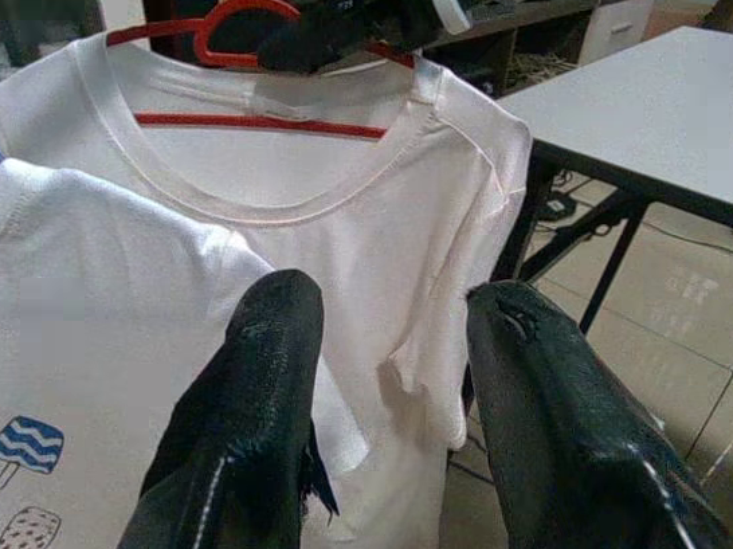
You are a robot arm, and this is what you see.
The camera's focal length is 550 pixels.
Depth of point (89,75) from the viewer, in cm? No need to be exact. About 31 centimetres
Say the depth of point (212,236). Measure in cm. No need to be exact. About 22 centimetres
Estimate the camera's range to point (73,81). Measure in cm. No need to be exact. About 30 centimetres
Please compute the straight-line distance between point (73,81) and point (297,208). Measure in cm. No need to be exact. About 15 centimetres
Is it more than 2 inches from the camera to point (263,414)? Yes
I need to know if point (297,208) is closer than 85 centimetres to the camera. Yes
